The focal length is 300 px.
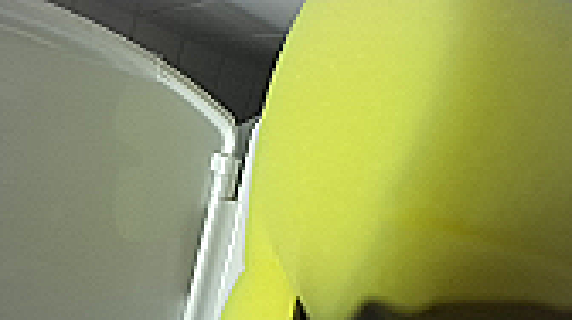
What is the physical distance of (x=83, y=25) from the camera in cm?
22.2

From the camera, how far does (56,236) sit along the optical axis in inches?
9.48

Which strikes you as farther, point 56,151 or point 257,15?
point 257,15

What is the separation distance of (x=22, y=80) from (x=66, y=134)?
48 millimetres

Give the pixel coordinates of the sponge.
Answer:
[417,154]

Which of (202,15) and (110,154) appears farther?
(202,15)

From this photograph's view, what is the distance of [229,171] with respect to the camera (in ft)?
0.941

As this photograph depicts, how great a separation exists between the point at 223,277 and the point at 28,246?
15.8 cm

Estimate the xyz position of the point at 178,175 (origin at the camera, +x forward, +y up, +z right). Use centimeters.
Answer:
(28.0, -1.2, -9.3)

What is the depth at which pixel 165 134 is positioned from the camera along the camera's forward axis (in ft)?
0.888

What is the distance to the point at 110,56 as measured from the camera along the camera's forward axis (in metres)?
0.238

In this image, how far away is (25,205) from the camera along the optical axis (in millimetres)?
229

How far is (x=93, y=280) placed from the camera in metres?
0.256

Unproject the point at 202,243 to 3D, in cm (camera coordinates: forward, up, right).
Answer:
(28.9, -7.9, -7.3)

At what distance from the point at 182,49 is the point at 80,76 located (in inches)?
12.72

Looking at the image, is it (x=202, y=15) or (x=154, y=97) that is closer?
(x=154, y=97)

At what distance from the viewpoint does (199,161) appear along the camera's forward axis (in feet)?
0.941

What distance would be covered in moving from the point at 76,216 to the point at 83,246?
0.027 meters
